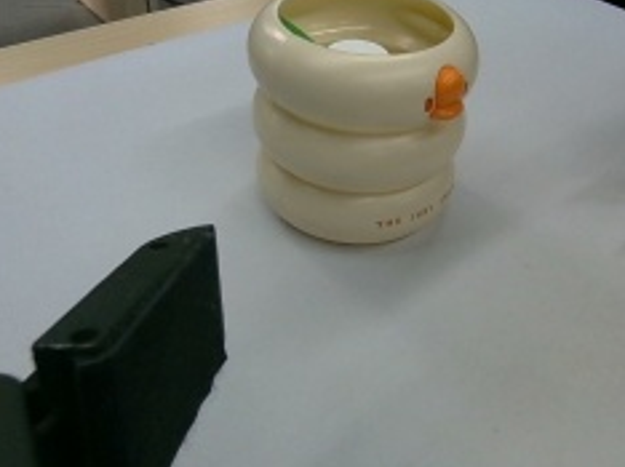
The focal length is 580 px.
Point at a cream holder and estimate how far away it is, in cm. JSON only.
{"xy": [356, 113], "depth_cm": 22.9}
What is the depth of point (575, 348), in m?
0.25
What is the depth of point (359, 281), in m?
0.27
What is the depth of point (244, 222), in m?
0.29
